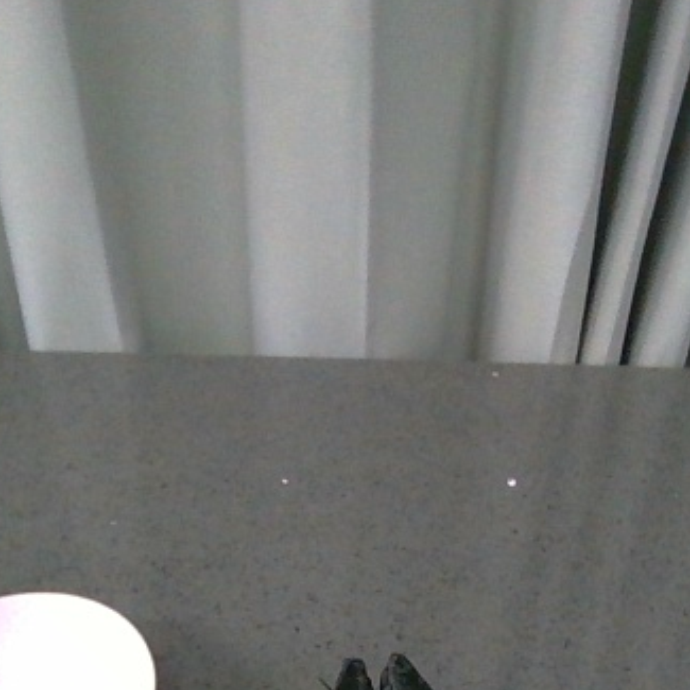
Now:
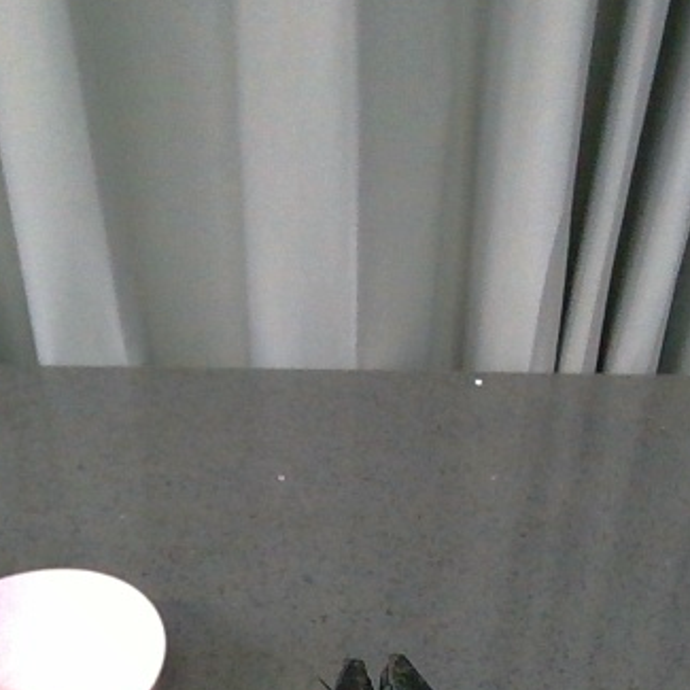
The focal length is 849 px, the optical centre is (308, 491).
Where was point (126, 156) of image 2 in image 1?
[121, 128]
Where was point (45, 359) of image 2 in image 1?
[35, 344]
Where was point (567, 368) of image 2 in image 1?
[590, 359]
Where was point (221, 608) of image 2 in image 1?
[218, 630]
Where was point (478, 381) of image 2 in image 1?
[495, 373]
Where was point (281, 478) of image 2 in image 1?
[284, 482]
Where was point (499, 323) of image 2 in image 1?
[519, 312]
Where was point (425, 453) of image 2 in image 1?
[439, 454]
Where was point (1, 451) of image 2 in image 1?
out of view
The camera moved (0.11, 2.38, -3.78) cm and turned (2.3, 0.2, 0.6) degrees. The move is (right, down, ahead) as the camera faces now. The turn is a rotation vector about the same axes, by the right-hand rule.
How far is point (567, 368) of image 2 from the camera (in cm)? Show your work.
In image 1: (590, 359)
Lens distortion: small
Without the rotation = (590, 359) rotated by (-2.3, -0.2, -0.6) degrees = (584, 391)
Parallax in y = 391 - 368 = 23 px
Pixels from centre = 391 - 491 = -100 px
Depth = (focal length * move down - pixels from centre * move ahead) / parallax = (849 * 2.38 - (-100) * (-3.78)) / 23 = (2020.62 - 378) / 23 = 1642.62 / 23 = 71.4 cm
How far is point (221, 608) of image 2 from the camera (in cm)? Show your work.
In image 1: (218, 630)
Lens distortion: small
Without the rotation = (218, 630) rotated by (-2.3, -0.2, -0.6) degrees = (216, 666)
Parallax in y = 666 - 608 = 58 px
Pixels from centre = 666 - 491 = 175 px
Depth = (focal length * move down - pixels from centre * move ahead) / parallax = (849 * 2.38 - 175 * (-3.78)) / 58 = (2020.62 - (-661.5)) / 58 = 2682.12 / 58 = 46.2 cm
